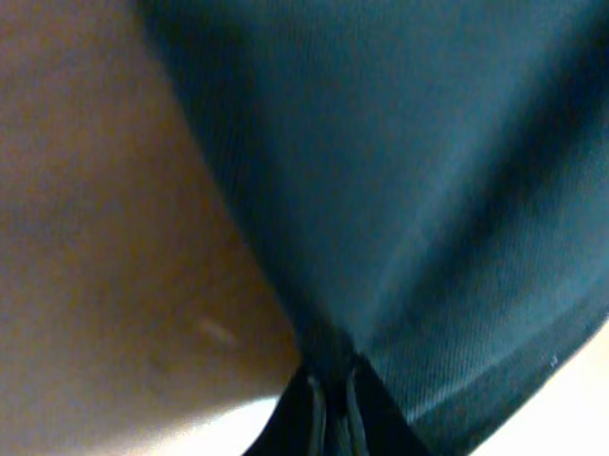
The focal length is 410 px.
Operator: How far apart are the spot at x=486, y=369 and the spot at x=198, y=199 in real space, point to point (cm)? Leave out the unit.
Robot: 9.5
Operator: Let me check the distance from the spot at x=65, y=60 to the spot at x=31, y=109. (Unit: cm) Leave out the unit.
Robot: 1.0
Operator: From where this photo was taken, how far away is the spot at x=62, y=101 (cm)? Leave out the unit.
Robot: 7.4
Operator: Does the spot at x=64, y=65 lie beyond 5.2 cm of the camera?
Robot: Yes
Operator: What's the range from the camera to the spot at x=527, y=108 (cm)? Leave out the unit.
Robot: 10.7
